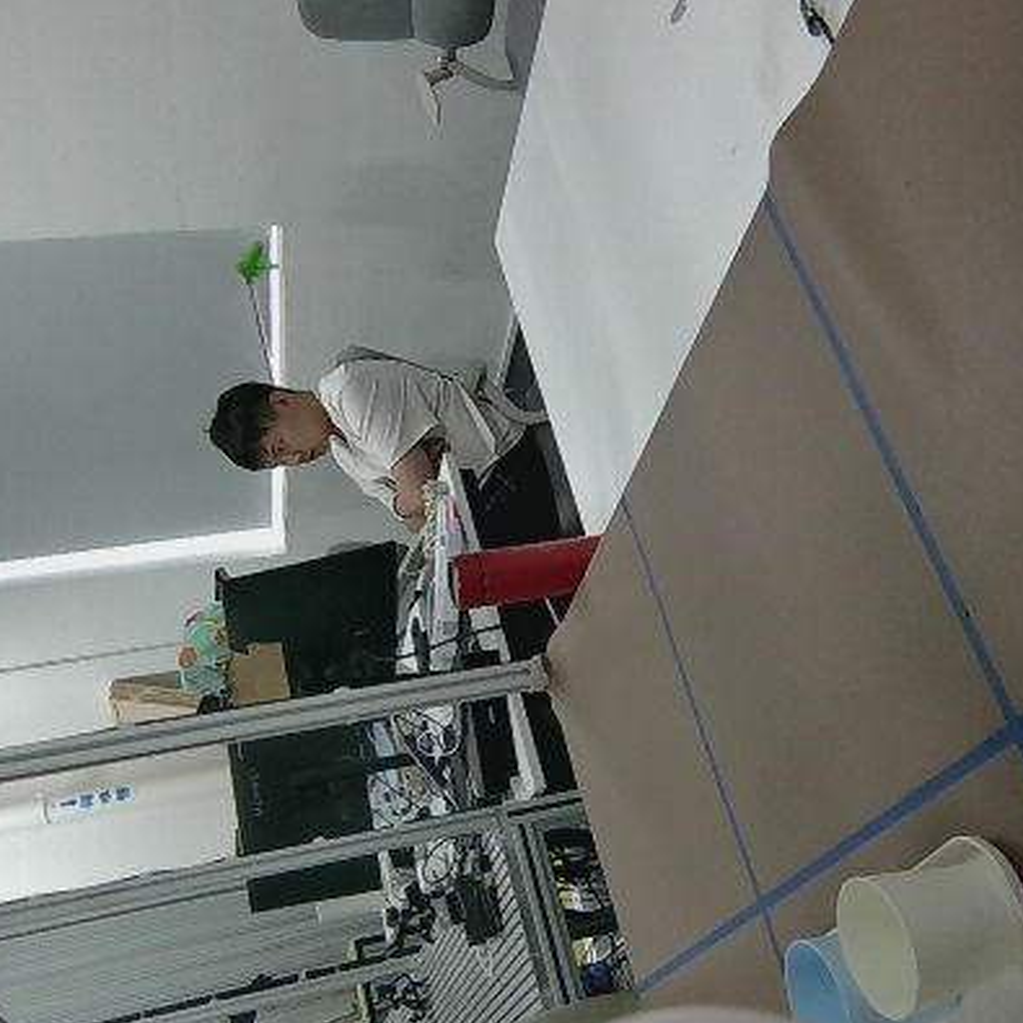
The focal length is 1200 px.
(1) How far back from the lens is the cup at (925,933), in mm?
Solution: Around 624 millimetres.
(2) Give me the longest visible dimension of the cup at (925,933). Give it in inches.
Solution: Looks like 3.8 inches.
